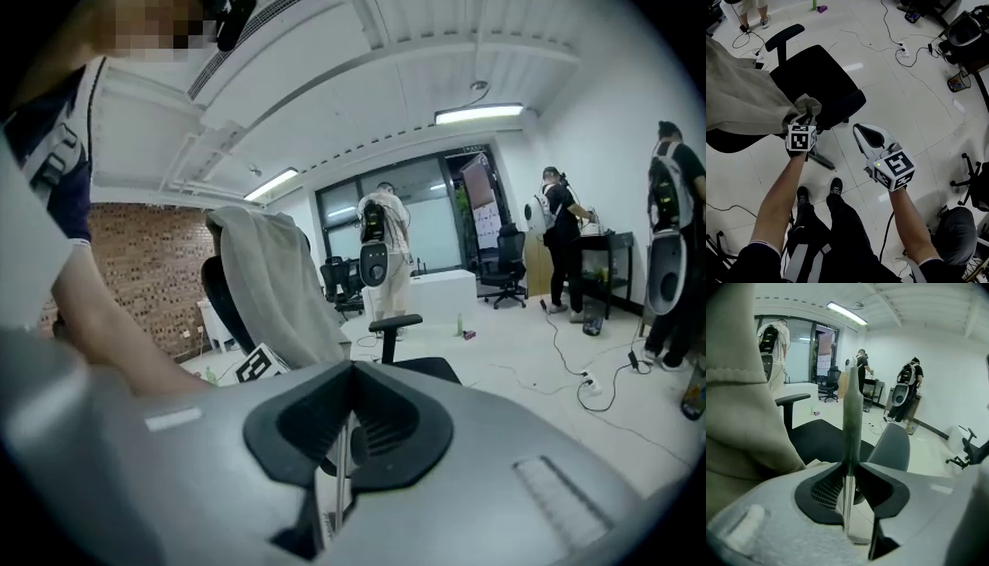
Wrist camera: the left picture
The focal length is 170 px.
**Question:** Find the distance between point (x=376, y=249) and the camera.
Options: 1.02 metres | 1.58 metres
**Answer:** 1.58 metres

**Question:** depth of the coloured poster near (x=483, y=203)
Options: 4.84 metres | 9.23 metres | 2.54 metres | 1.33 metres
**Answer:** 2.54 metres

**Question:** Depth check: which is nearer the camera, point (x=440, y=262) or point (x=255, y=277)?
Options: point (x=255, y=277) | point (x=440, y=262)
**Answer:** point (x=255, y=277)

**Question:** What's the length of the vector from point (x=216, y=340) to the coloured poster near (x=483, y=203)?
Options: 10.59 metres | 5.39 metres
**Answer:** 5.39 metres

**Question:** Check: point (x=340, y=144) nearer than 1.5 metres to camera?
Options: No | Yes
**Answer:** No

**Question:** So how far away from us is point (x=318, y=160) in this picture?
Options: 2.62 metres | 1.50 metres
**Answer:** 2.62 metres

